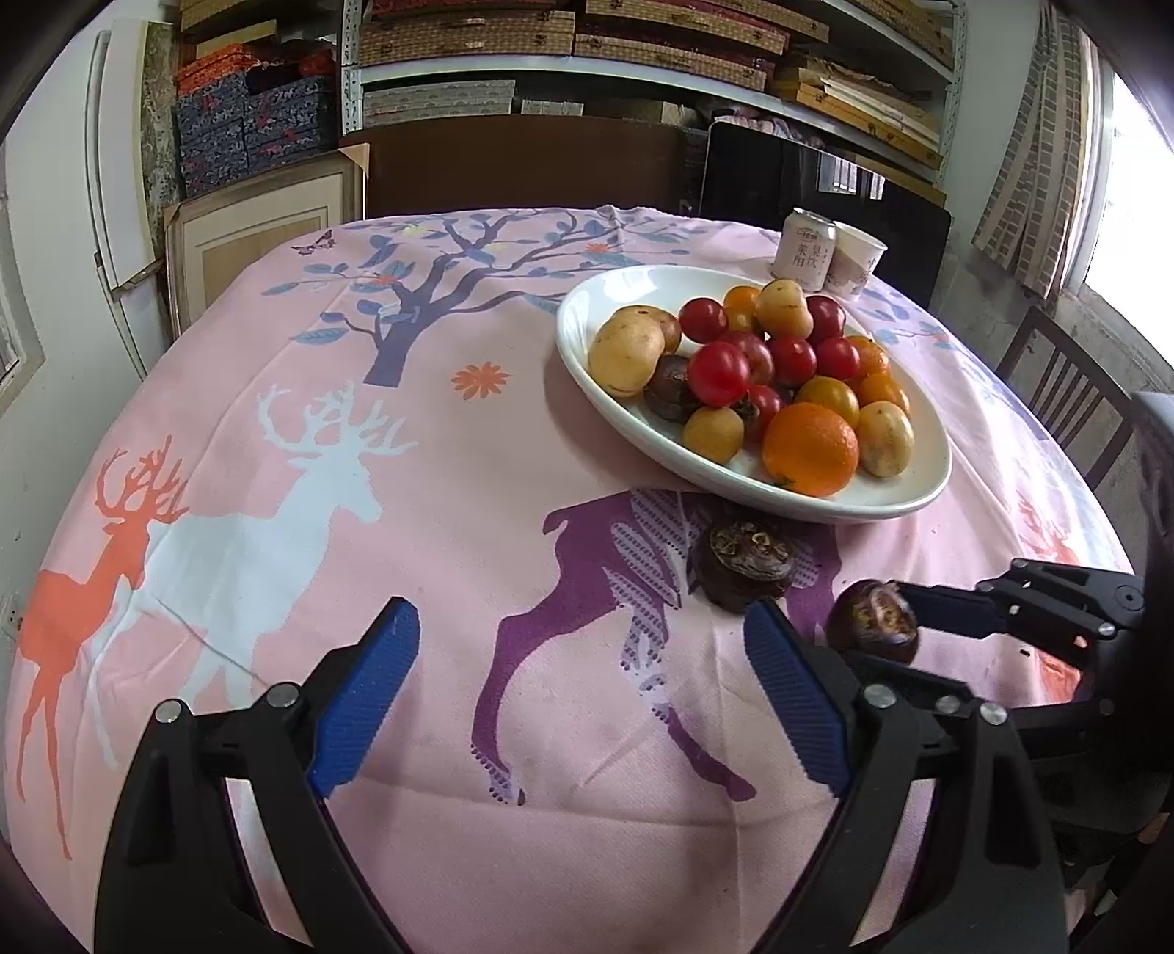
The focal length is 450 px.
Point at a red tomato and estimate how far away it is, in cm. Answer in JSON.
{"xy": [719, 369], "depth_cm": 18.8}
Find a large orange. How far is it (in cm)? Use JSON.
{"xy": [808, 445], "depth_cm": 17.5}
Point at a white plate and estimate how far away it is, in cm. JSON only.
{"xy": [666, 286], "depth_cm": 31.9}
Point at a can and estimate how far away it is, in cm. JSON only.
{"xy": [808, 236], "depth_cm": 39.9}
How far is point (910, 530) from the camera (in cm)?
20.3
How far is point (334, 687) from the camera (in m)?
0.07
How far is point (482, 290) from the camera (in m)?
0.33
